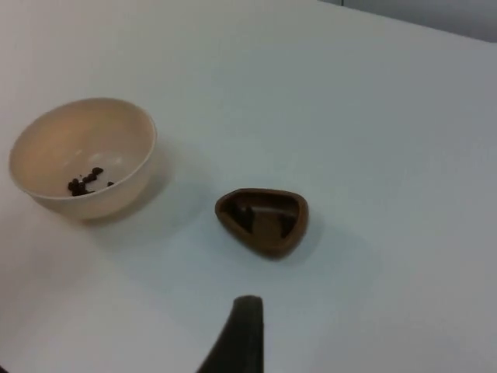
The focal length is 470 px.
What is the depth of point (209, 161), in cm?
54.6
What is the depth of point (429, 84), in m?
0.618
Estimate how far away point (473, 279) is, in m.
0.431
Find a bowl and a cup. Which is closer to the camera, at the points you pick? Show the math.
Bowl: at (78, 139), depth ~ 53.5 cm
Cup: at (264, 243), depth ~ 44.3 cm
Depths: 44.3 < 53.5
Answer: cup
